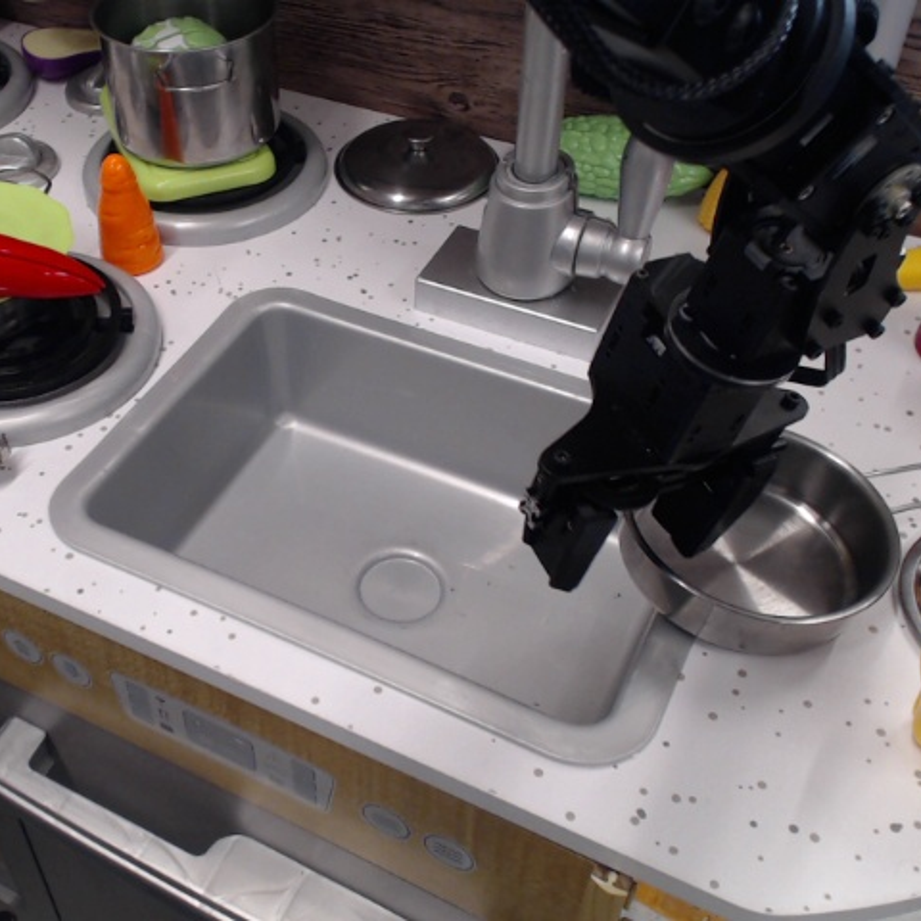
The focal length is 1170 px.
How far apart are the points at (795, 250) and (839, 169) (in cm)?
5.2
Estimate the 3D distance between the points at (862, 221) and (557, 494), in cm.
12.5
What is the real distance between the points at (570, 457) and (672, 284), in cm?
6.0
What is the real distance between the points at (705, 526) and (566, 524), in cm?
7.2
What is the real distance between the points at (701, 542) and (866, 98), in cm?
19.9
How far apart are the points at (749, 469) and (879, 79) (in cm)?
17.0
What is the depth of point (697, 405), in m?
0.344
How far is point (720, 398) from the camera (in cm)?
34.4
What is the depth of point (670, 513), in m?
0.434
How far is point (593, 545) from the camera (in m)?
0.380
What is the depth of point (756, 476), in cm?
39.1
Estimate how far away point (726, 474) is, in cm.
40.0
